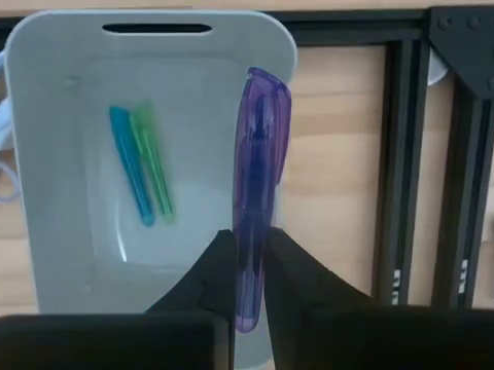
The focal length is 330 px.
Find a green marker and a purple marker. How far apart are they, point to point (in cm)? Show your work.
Green marker: pixel (142, 121), depth ≈ 24.1 cm
Purple marker: pixel (263, 114), depth ≈ 9.3 cm
Offset in the image plane ≈ 7.1 cm
Depth offset = 24.1 - 9.3 = 14.8 cm
Straight-line distance = √(offset in the image plane² + depth offset²) = √(7.1² + 14.8²) = 16.4 cm
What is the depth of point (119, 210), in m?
0.255
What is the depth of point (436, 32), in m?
0.220
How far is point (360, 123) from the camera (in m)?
0.253
